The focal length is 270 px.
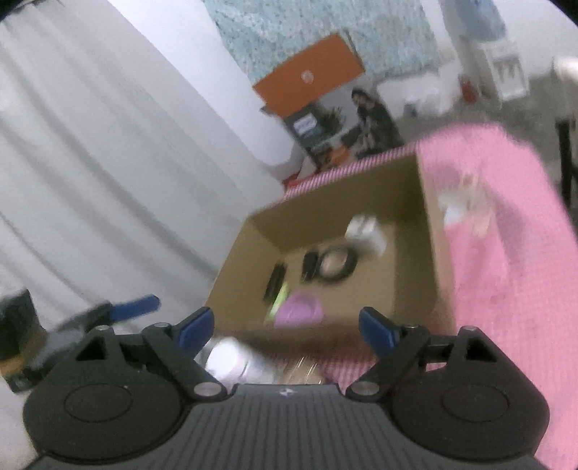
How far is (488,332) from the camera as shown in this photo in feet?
0.666

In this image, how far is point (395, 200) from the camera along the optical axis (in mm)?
350

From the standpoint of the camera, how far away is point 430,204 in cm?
22.8

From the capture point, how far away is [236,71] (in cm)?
144.9

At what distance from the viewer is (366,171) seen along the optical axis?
33.1 centimetres

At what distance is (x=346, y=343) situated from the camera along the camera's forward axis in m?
0.247

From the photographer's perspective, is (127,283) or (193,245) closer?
(127,283)

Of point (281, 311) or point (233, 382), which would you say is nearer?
point (233, 382)

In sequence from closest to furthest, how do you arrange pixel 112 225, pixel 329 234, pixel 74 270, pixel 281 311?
pixel 281 311, pixel 329 234, pixel 74 270, pixel 112 225

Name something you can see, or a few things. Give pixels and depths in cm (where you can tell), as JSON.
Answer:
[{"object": "black tape ring", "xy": [335, 265]}, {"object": "white curtain", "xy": [90, 162], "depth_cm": 94.1}]

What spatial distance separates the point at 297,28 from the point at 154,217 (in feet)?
4.370

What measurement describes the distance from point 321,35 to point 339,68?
65.5 cm

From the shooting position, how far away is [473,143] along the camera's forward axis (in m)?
0.359

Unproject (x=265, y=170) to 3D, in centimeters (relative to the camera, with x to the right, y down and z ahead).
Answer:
(-12.5, -43.0, 147.6)

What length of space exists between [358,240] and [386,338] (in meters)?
0.277

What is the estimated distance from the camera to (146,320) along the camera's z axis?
3.423 feet

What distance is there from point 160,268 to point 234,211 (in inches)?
20.43

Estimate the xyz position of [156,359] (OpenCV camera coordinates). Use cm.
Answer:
(-3.8, 3.3, 6.8)
